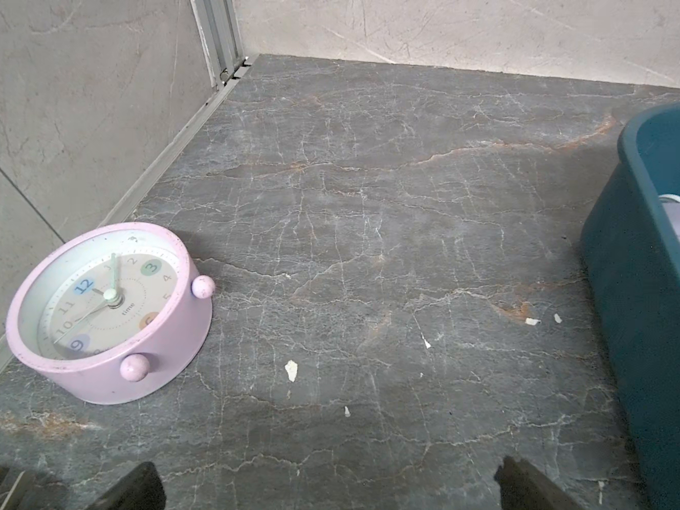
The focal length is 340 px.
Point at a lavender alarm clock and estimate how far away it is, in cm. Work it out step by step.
Location: (112, 305)
Edges: (56, 249), (169, 381)
Apparent size = sqrt((169 - 56)**2 + (381 - 249)**2) = 174 px
Physical size ~ 9.2 cm
Distance from the camera = focal length * physical size / apparent size = 340 * 9.2 / 174 = 18.0 cm
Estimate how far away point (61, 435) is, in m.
0.164
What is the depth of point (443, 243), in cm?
21.9
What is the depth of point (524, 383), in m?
0.166
